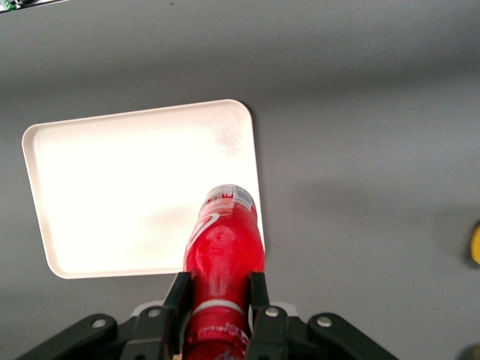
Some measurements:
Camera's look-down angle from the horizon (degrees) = 82
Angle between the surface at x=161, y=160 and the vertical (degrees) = 90
